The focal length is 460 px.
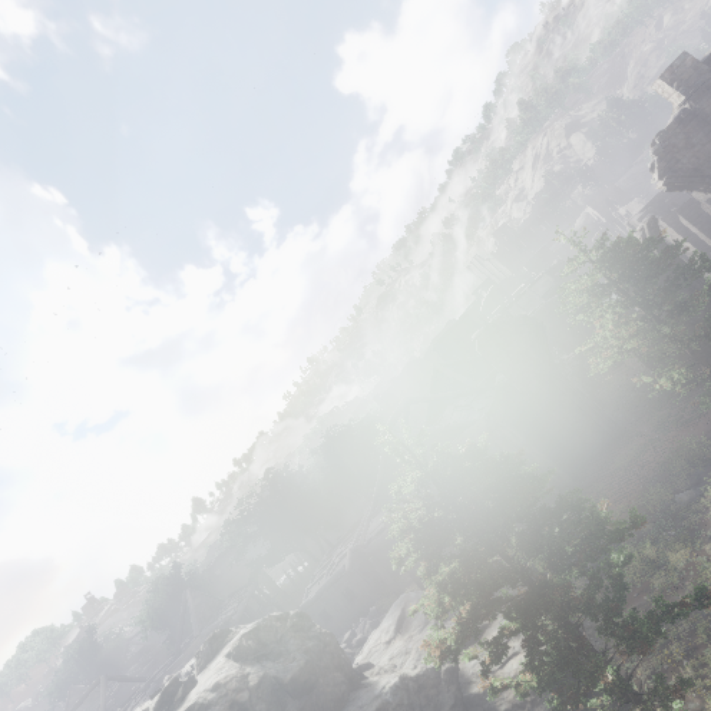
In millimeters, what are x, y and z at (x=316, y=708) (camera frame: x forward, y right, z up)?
(12214, -1129, -9836)

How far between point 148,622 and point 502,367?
44306 millimetres

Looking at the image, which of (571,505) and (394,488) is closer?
(571,505)

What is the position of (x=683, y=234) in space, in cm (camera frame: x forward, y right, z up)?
(3955, 2619, 957)

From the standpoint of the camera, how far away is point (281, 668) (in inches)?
486

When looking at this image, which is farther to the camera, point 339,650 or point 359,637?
point 359,637

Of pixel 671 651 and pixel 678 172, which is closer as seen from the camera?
pixel 671 651

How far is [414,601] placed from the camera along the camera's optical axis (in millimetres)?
20408

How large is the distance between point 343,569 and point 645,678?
21234mm

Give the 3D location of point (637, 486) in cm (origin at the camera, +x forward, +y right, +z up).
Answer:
(1847, 1087, -519)

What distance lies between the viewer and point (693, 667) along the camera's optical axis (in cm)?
1034

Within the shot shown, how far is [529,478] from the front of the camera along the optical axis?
9657mm

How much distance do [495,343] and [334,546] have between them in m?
24.4

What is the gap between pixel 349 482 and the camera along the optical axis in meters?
45.4

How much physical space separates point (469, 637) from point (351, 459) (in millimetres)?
35528

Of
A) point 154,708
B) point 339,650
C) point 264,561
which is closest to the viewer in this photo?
point 154,708

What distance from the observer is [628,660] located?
1162cm

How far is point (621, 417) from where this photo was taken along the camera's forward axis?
25.5 metres

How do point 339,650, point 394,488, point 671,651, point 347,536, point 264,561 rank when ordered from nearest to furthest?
point 394,488
point 671,651
point 339,650
point 347,536
point 264,561

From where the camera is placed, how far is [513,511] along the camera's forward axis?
9.06 metres

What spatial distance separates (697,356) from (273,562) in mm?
41127

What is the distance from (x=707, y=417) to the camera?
19.2m

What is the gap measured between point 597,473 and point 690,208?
24262 millimetres
